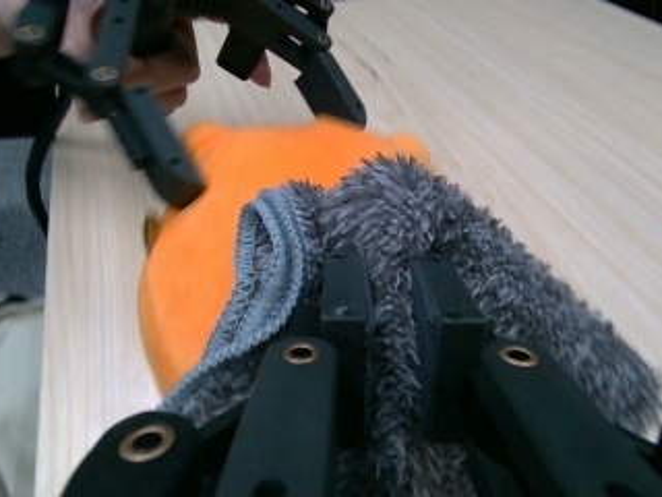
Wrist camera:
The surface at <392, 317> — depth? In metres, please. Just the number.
0.089
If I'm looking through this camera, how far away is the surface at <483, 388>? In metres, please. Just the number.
0.066
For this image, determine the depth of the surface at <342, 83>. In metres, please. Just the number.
0.205
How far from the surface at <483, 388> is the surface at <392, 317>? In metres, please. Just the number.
0.026
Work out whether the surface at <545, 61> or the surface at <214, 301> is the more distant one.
surface at <545, 61>
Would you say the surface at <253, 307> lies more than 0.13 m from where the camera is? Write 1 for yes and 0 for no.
0
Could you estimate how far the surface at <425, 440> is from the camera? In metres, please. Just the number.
0.078
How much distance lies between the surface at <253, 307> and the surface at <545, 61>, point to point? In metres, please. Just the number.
0.439
